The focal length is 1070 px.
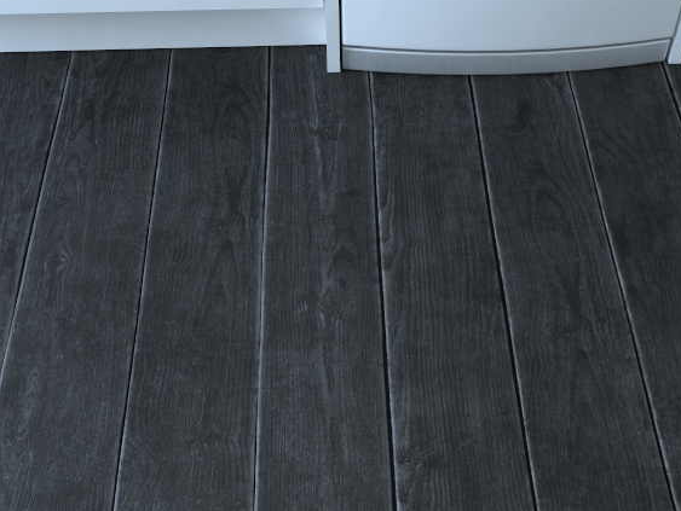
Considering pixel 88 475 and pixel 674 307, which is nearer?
pixel 88 475

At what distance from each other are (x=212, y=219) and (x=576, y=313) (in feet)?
1.84

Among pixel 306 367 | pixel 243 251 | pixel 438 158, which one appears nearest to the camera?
pixel 306 367

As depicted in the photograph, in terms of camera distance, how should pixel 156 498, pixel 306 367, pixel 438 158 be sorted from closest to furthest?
pixel 156 498
pixel 306 367
pixel 438 158

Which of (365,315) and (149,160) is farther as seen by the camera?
(149,160)

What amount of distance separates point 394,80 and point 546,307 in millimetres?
514

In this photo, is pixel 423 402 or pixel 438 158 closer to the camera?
pixel 423 402

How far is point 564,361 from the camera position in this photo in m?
1.47

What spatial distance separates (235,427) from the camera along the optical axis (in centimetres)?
143

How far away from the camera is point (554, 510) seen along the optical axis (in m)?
1.35

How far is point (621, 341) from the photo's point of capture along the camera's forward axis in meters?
1.49

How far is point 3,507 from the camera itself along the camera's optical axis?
137cm

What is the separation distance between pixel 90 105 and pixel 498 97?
69cm

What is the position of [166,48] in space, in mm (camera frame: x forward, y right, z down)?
(1872, -307, -365)

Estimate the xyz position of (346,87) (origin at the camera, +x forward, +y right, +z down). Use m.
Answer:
(1.81, 0.01, -0.29)

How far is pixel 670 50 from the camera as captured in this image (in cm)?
182

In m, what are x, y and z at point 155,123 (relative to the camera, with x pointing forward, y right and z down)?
(1.76, -0.30, -0.22)

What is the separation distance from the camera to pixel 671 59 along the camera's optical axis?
1.82 m

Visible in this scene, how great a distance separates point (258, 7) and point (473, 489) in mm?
834

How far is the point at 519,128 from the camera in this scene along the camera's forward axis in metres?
1.74

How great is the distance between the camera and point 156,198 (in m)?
1.66

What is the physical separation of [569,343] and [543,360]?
0.05 metres

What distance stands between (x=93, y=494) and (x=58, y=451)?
8 centimetres
